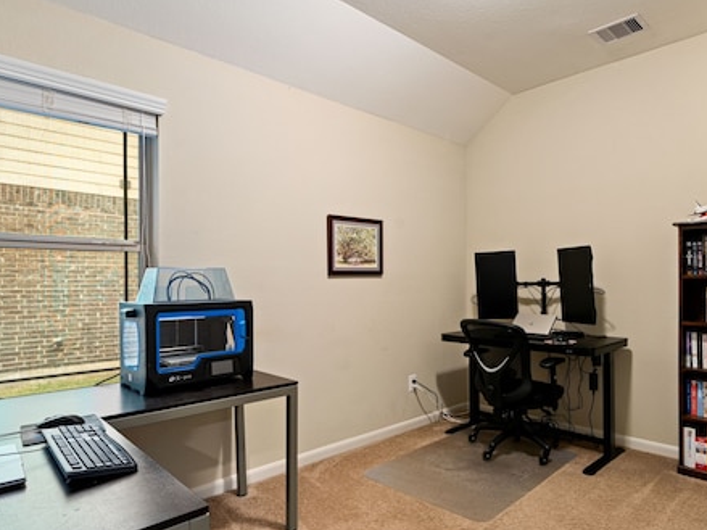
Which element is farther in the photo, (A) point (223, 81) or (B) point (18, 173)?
(A) point (223, 81)

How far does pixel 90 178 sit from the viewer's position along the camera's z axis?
2676 millimetres

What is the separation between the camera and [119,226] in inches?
108

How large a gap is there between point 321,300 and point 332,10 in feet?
5.72

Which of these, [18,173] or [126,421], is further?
[18,173]

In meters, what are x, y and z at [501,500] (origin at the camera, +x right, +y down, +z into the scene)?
(0.81, 1.29, 2.53)

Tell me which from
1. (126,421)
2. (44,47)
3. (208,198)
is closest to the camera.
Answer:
(126,421)

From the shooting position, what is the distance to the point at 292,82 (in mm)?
3219

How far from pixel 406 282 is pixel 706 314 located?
2.08 m

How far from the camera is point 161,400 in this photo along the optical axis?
6.92ft

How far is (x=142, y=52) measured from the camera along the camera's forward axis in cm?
269

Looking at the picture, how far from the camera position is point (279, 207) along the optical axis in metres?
3.16

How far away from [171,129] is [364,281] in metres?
1.57

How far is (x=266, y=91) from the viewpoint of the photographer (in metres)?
3.13

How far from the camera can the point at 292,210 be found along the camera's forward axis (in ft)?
10.6

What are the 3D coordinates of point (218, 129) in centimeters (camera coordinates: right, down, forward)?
(-74, -76, 293)

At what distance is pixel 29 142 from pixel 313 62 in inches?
61.1

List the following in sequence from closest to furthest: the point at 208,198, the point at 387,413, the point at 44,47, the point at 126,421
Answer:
the point at 126,421 < the point at 44,47 < the point at 208,198 < the point at 387,413

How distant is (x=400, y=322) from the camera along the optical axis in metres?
3.83

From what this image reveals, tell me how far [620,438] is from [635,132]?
217 cm

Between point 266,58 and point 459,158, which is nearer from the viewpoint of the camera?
point 266,58

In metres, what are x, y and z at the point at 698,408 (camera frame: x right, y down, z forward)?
(2.08, 0.87, 2.67)

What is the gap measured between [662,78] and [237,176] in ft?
9.32
